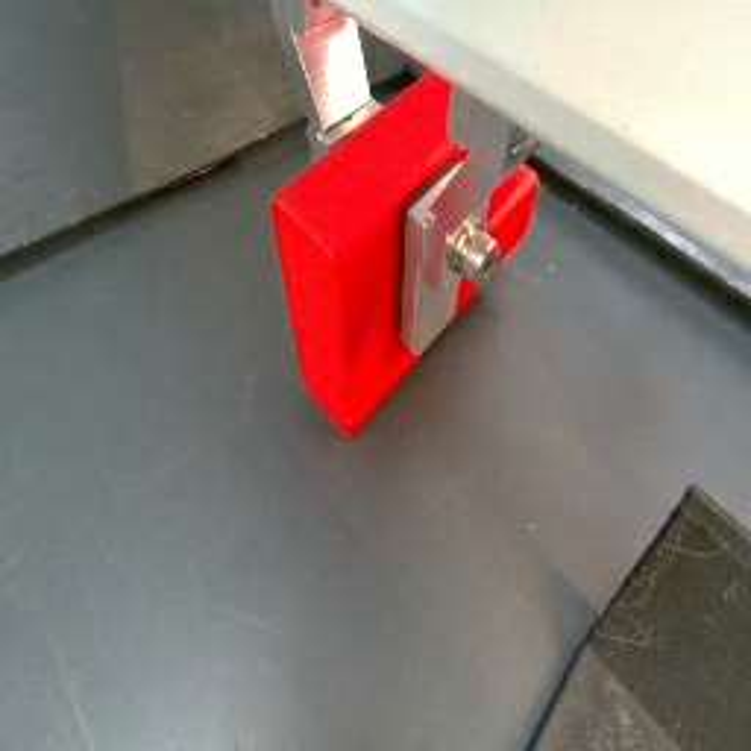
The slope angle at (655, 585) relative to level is 51 degrees.
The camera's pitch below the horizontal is 49 degrees.
